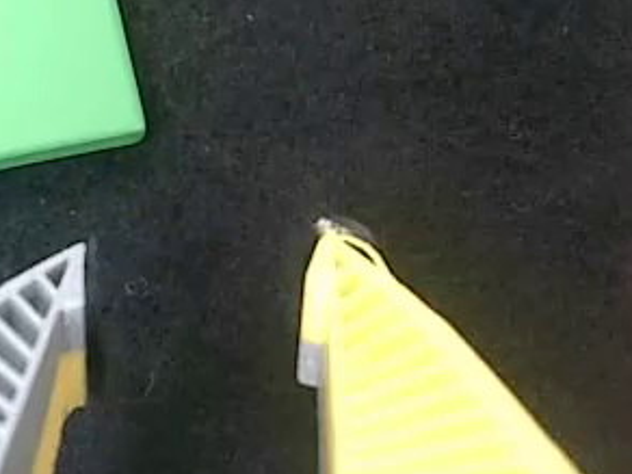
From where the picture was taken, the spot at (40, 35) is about 5.8 inches away.
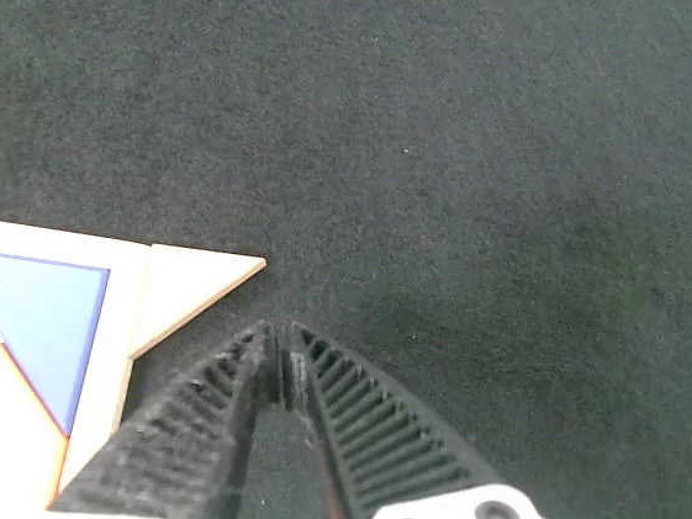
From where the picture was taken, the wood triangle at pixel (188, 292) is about 6.6 inches away.
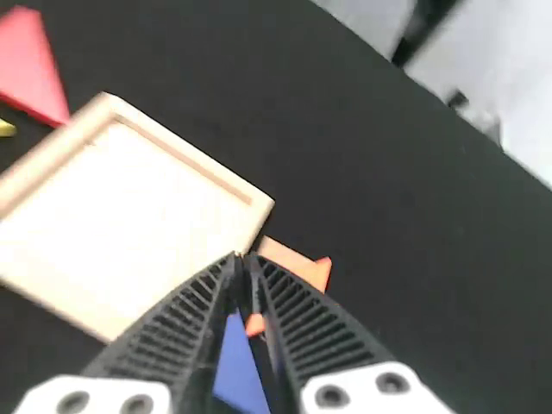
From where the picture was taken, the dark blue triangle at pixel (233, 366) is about 7.7 inches away.
